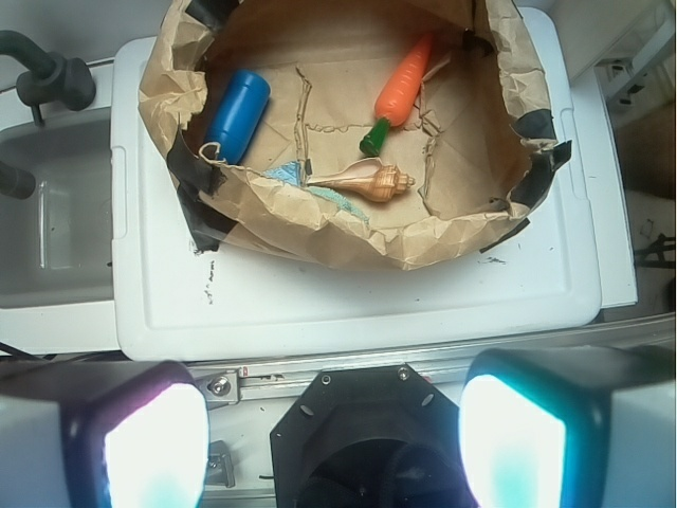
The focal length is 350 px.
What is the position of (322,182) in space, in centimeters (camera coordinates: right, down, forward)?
(0.0, -6.3, 29.0)

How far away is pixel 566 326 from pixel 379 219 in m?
0.192

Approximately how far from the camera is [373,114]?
0.304m

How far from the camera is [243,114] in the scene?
0.279 metres

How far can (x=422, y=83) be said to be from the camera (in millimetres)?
298

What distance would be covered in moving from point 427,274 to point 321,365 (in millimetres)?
120

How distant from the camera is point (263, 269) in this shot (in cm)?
30.2

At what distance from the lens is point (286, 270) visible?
0.301 metres

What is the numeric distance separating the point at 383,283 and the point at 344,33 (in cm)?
22.4

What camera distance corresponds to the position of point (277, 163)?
0.980ft

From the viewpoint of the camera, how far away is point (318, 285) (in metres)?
0.300

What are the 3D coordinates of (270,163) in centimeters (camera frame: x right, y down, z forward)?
(-4.4, -8.2, 29.9)

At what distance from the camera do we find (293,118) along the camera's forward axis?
30.4cm

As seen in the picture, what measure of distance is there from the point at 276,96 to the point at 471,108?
171mm

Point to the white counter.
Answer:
(349, 302)
